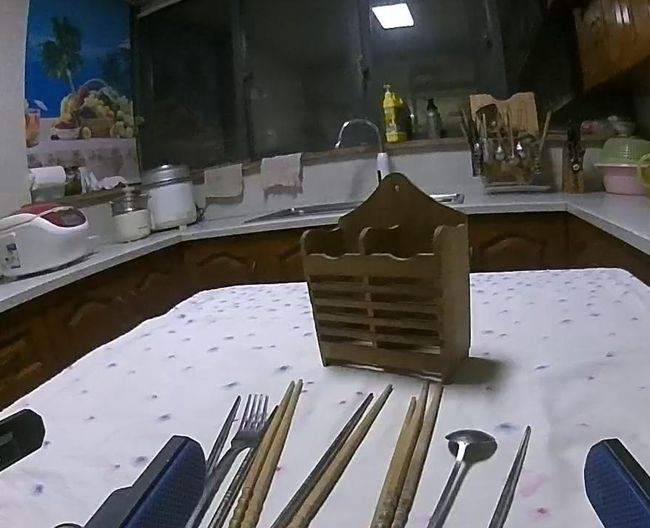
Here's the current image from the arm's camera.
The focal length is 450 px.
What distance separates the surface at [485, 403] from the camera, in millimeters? I'd estimate 327 millimeters.
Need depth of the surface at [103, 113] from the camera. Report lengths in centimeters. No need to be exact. Roughly 215 centimeters.
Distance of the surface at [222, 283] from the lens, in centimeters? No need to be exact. The camera is 170 centimeters from the surface at [222, 283].
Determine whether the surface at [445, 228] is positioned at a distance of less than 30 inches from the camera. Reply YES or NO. YES
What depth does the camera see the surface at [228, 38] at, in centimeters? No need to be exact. Its depth is about 226 centimeters.
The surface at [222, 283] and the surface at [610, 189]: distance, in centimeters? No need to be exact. The distance is about 157 centimeters.
